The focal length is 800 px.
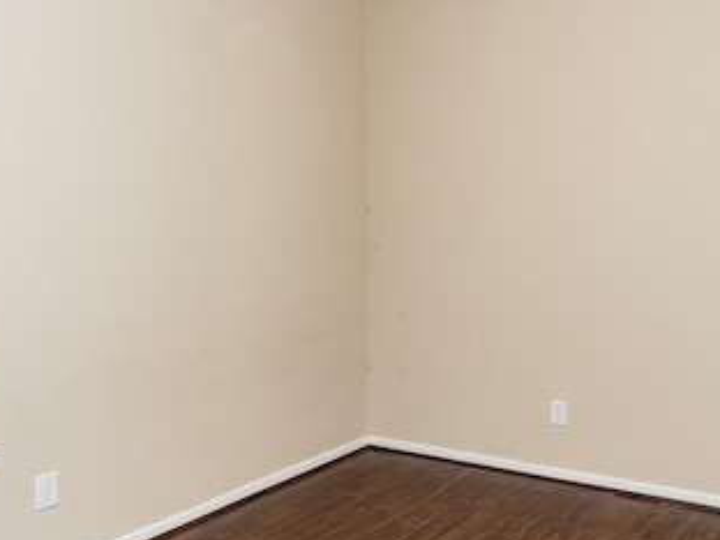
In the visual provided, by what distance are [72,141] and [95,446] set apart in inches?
44.6

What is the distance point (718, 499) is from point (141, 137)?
2.91 metres

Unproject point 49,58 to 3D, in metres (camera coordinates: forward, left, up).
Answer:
(2.98, 1.06, 0.73)

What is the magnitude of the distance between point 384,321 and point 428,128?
109 cm

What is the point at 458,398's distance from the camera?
167 inches

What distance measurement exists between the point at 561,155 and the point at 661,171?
50 centimetres

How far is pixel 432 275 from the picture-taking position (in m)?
4.28

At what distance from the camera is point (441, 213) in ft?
13.8

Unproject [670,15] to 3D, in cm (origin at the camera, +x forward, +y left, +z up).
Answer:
(342, -139, 115)

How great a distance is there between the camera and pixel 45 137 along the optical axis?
117 inches

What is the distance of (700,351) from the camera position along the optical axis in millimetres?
3434

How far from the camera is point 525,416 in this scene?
4.01m

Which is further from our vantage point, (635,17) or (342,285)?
(342,285)

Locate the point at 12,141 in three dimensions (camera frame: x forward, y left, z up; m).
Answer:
(2.89, 1.14, 0.43)

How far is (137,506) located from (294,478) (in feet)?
2.95

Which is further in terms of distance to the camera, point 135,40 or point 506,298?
point 506,298

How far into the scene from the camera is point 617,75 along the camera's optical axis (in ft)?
11.8

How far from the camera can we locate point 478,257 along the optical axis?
4.11 meters

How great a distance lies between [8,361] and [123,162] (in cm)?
84

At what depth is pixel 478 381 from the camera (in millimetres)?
4160

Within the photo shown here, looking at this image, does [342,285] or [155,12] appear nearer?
[155,12]
